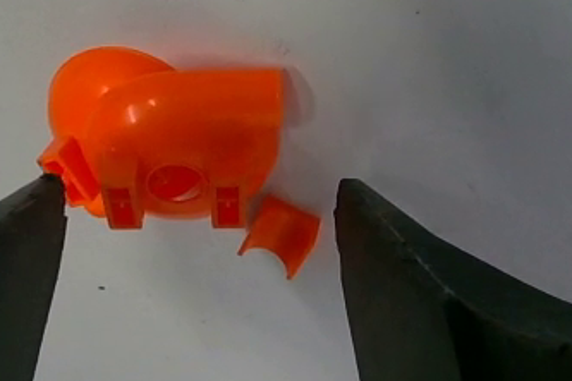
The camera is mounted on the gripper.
- Which of the small curved orange fragment at 279,232 or the translucent orange-red lego at 165,138 would come nearer the other if slid rightward in the camera's view?
- The translucent orange-red lego.
- In a frame centered on the translucent orange-red lego at 165,138 with image x pointing right, is the x coordinate of the small curved orange fragment at 279,232 negative or positive?
- Positive.
